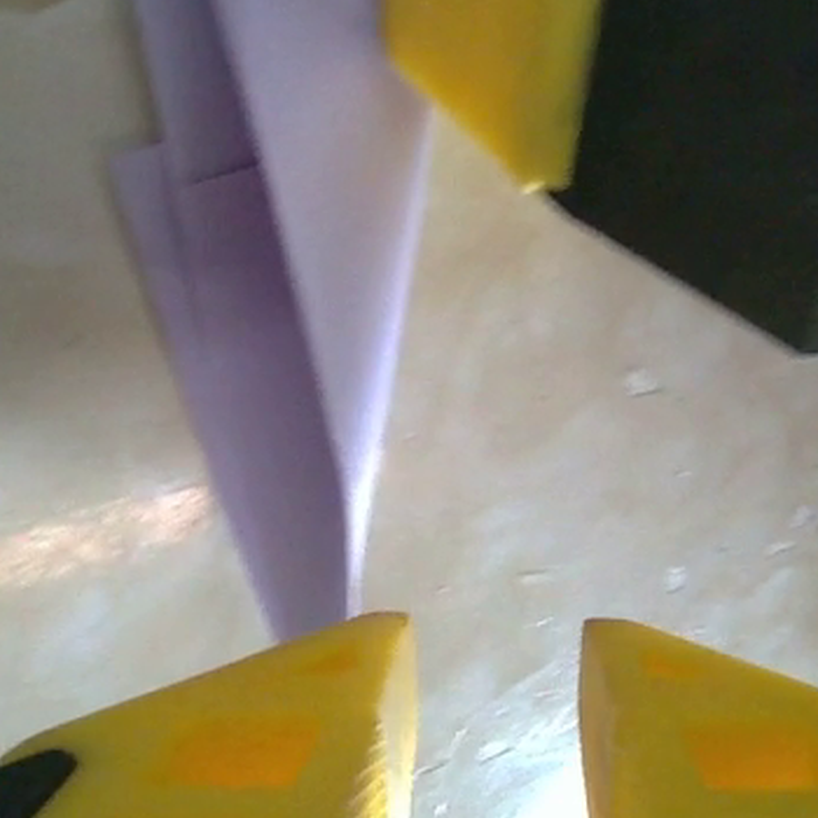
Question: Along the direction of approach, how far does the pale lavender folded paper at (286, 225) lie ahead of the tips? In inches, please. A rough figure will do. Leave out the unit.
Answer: 2

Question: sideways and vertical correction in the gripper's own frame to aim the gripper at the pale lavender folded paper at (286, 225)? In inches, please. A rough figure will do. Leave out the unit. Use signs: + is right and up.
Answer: -1, 1

